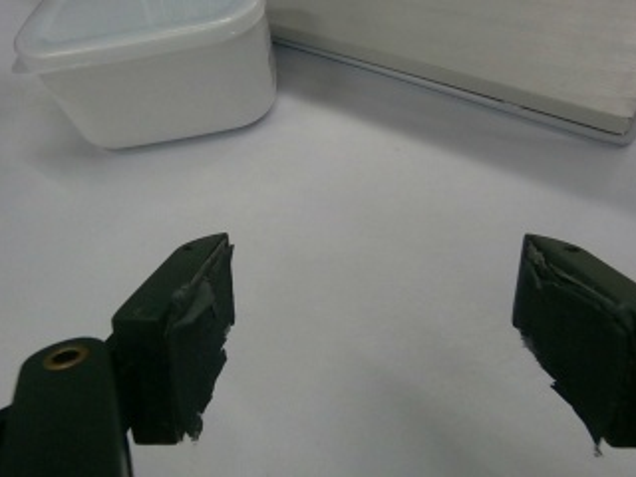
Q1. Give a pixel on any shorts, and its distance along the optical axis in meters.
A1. can't see any shorts

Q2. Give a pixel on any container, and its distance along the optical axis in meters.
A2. 148,68, 0.213 m

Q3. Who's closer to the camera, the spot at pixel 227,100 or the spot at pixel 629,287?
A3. the spot at pixel 629,287

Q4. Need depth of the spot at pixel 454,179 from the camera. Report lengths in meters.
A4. approximately 0.207 m

